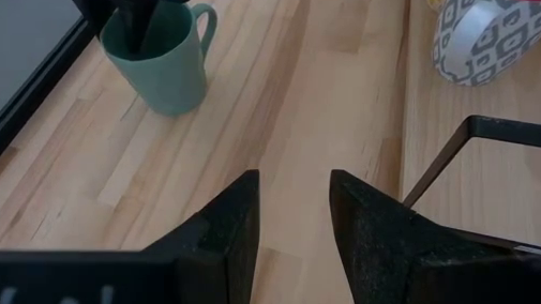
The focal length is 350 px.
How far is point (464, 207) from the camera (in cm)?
26.5
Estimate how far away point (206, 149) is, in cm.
35.8
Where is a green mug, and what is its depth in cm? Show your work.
Position in the image: (165, 60)
Endpoints: (106, 55), (203, 60)
Size in pixels = sqrt((203 - 106)^2 + (60 - 55)^2) = 97 px
True size ≈ 8.9 cm
Depth = focal length * true size / size in pixels = 350 * 8.9 / 97 = 32.1 cm
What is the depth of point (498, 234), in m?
0.252
